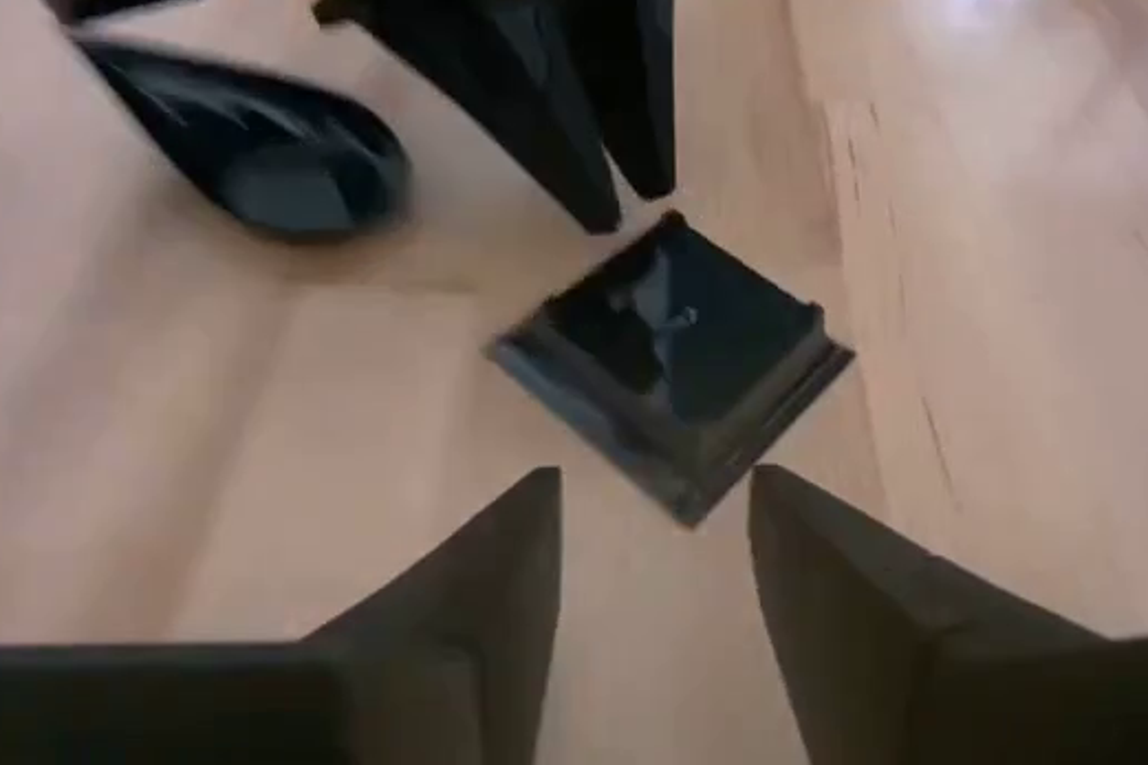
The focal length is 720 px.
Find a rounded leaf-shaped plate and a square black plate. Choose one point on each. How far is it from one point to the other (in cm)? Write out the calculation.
Rounded leaf-shaped plate: pixel (258, 142), depth ≈ 17.4 cm
Square black plate: pixel (673, 358), depth ≈ 15.8 cm
Gap in the image plane ≈ 11.3 cm
Depth gap = 17.4 - 15.8 = 1.6 cm
Distance = √(gap in the image plane² + depth gap²) = √(11.3² + 1.6²) = 11.4 cm
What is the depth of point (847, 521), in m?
0.09
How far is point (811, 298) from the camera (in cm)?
17.9
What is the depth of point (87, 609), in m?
0.13
